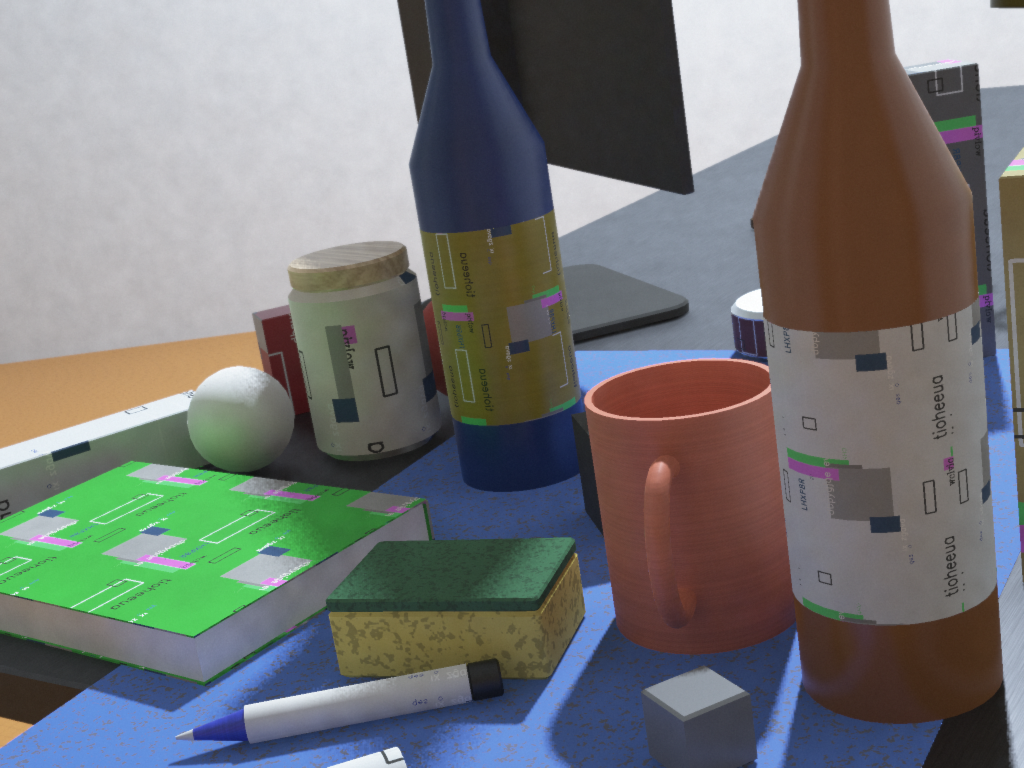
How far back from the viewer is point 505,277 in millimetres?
801

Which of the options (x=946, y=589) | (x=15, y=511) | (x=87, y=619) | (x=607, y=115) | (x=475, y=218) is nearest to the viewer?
(x=946, y=589)

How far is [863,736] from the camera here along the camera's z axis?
539 mm

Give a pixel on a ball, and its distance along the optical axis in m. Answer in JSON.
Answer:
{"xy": [240, 419], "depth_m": 0.907}

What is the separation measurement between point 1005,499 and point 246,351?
11.586 feet

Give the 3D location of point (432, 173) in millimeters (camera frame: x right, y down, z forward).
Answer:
(-42, -112, 793)

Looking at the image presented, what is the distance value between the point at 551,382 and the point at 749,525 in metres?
0.239

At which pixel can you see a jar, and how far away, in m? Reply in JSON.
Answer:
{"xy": [364, 350], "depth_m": 0.903}

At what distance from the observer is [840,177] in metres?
0.495

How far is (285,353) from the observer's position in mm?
1037

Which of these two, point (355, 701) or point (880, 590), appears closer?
point (880, 590)

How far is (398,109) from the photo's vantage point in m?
4.118

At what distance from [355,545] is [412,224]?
3520 millimetres

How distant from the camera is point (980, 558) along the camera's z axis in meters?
0.535

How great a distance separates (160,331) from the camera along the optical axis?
4.365 m

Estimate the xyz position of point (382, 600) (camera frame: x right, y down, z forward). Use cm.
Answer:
(-5.5, 9.1, 62.8)

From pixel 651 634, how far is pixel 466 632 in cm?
7.8

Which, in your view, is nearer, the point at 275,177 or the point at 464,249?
the point at 464,249

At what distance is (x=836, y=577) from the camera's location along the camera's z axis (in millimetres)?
537
